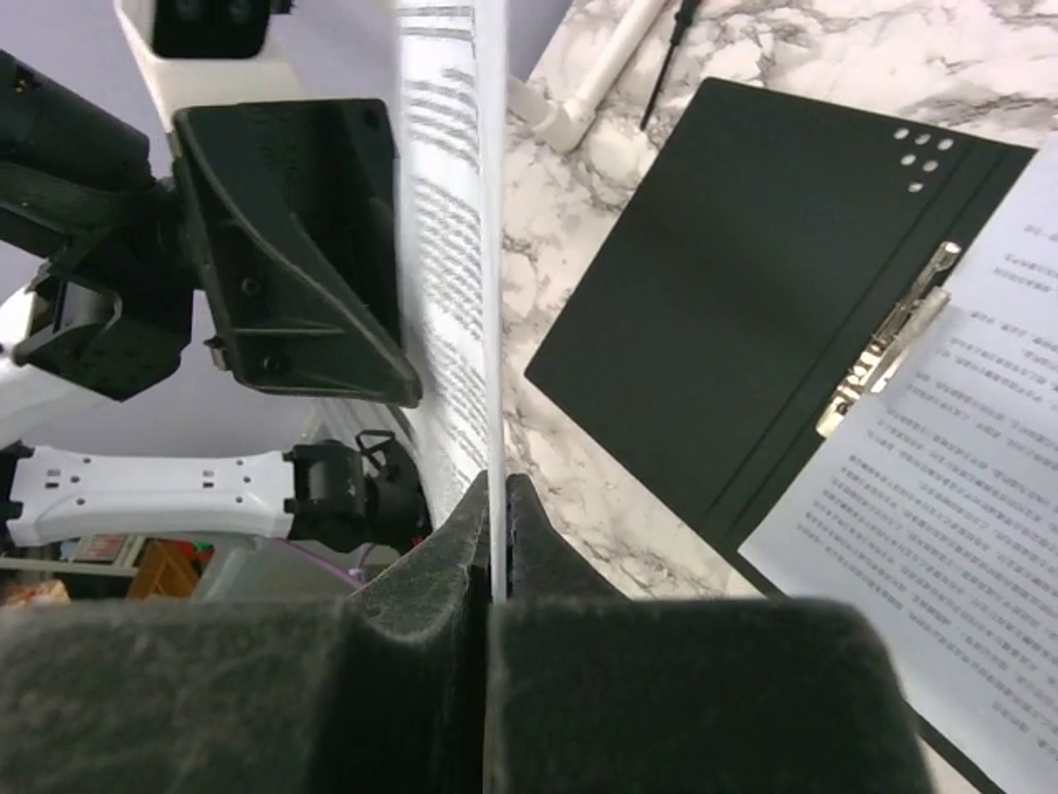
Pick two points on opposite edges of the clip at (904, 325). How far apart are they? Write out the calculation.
Physical size ≈ 13.6 cm
Endpoints: (822, 436), (961, 251)
Apparent size = √((961 - 822)² + (436 - 251)²) = 231 px
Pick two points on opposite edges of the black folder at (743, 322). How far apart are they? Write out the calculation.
Physical size ≈ 30.7 cm
Endpoints: (647, 486), (867, 113)
Apparent size = √((867 - 647)² + (486 - 113)²) = 433 px
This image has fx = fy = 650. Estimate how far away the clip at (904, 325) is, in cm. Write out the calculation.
Distance = focal length × physical size / apparent size = 650 × 13.6 / 231 = 38.3 cm
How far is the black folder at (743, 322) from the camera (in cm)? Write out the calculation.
Distance = focal length × physical size / apparent size = 650 × 30.7 / 433 = 46.1 cm
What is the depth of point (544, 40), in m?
0.761
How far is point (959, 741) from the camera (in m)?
0.325
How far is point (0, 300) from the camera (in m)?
0.613
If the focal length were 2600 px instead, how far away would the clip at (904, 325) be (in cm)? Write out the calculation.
Distance = focal length × physical size / apparent size = 2600 × 13.6 / 231 = 153.1 cm
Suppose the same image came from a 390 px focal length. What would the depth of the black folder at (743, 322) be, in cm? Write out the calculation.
Distance = focal length × physical size / apparent size = 390 × 30.7 / 433 = 27.7 cm
